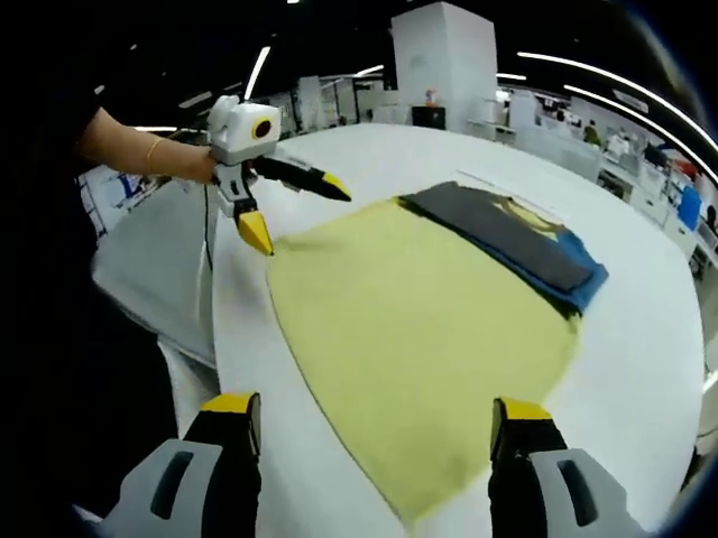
does the spot at pixel (550, 193) sit further than 300 millimetres away from the lens
Format: JSON

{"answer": true}

What distance is the garment at (517, 241) from the camera at (millimetres)? Format: JSON

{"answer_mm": 276}

please estimate depth for the template at (415, 325)
I need it in millimetres. Format: JSON

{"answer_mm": 206}

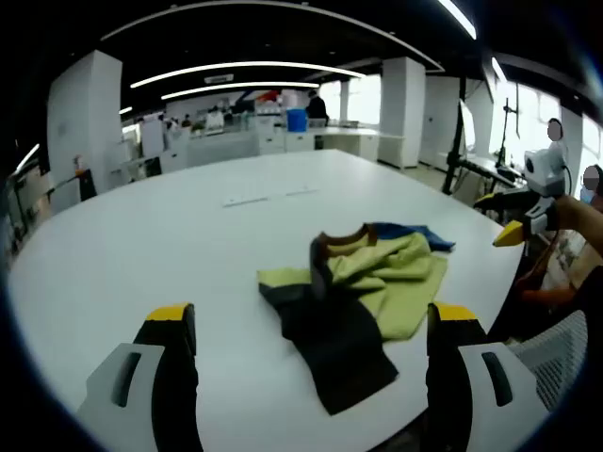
does the white round table at (188, 245) sit further than 900 millimetres away from the lens
Format: JSON

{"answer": false}

What distance is the crumpled garment at (363, 282) from the camera at (millimetres)? Format: JSON

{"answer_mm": 255}

please estimate depth for the spot at pixel (154, 195)
I need it in millimetres. Format: JSON

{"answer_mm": 605}

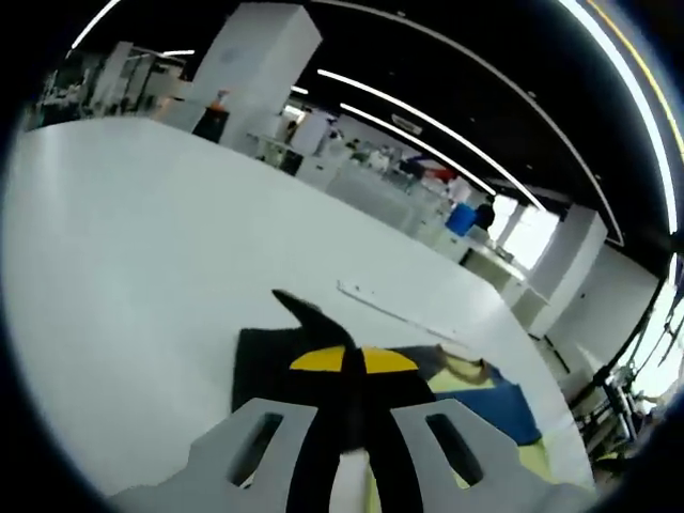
does the white strip at (385, 306) sit further than 310 millimetres away from the lens
Format: JSON

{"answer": true}

What distance is the spot at pixel (343, 188) from the camera at (millimetres)? Format: JSON

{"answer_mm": 984}

please estimate depth for the spot at pixel (182, 343)
I need it in millimetres. Format: JSON

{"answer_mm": 156}

